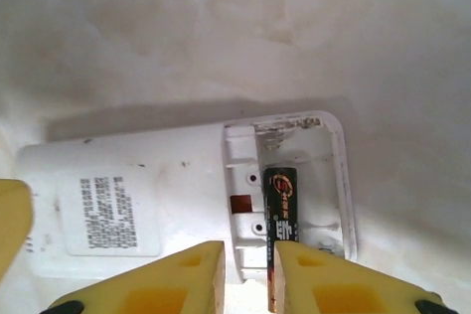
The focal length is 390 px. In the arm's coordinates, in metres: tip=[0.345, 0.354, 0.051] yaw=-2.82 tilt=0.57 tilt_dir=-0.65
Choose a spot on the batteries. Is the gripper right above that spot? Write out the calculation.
Batteries: at (282, 212)
Going straight down, the gripper lands at: (279, 230)
Error right in the picture ≈ 0.001 m
Error up in the picture ≈ 0.006 m
Picture right, in the arm's axes = (cos(yaw), sin(yaw)) = (cos(-2.82), sin(-2.82)) = (-0.949, -0.316)
Picture up, in the arm's axes = (-sin(yaw), cos(yaw)) = (0.316, -0.949)
Move = error right × picture right + error up × picture up = 0.001 × (-0.949, -0.316) + 0.006 × (0.316, -0.949) = (0.001, -0.006) m
Target = tip + move = (0.345, 0.354) + (0.001, -0.006) = (0.346, 0.348) m
Length of the move = √(0.001² + (-0.006)²) = 0.006 m
Lined up (within 0.02 m)? 0.006 < 0.02, so yes
